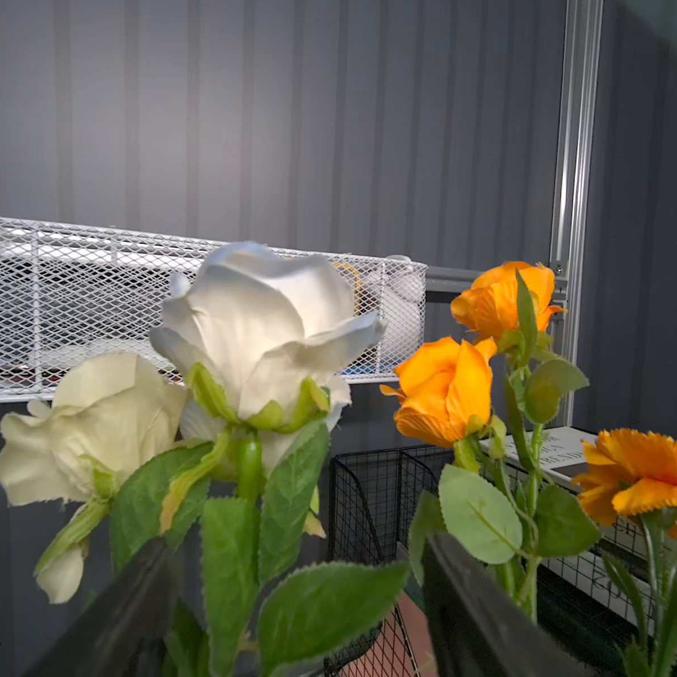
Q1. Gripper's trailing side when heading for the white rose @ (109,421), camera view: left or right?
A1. right

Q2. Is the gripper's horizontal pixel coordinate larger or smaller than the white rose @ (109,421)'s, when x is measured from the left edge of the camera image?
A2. larger

